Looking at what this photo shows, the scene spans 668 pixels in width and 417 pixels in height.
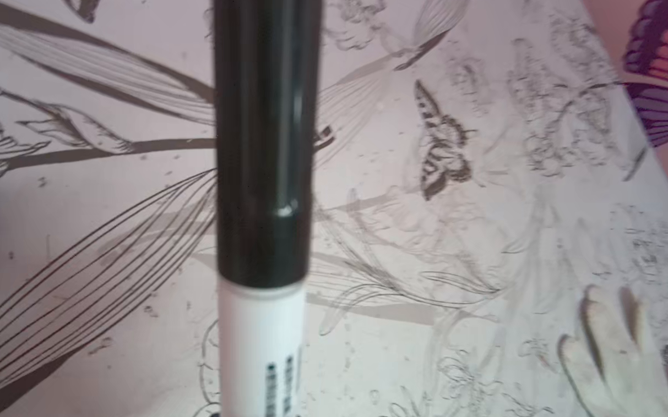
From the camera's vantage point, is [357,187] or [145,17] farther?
[357,187]

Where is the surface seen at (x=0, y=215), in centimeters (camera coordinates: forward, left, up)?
(12.1, 13.0, -0.2)

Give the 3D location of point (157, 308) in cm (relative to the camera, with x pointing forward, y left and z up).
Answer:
(14.6, 7.6, -4.0)

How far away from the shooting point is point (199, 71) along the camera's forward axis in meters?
0.194

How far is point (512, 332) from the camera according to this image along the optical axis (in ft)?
0.922

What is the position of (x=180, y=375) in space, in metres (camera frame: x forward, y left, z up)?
(0.144, 0.065, -0.066)

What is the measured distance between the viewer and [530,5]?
0.461 meters

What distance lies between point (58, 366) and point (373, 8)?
29.7cm

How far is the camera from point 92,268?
0.444ft

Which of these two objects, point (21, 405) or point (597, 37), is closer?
point (21, 405)

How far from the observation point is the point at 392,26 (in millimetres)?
308

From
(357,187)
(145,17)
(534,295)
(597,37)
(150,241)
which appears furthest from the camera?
(597,37)

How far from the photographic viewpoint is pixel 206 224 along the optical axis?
0.560 feet

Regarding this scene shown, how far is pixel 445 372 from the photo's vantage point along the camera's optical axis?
0.769 feet

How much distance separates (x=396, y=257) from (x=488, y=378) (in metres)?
0.094

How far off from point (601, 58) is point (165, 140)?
1.775 ft

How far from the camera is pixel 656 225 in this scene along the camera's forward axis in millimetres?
465

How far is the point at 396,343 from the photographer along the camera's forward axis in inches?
8.63

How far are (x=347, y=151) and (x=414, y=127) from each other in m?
0.069

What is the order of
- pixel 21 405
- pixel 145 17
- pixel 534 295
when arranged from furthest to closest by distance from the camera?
pixel 534 295, pixel 145 17, pixel 21 405

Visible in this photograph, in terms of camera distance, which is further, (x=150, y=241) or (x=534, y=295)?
(x=534, y=295)

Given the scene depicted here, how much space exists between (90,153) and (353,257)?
0.480ft

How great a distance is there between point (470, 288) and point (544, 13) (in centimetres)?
34.9
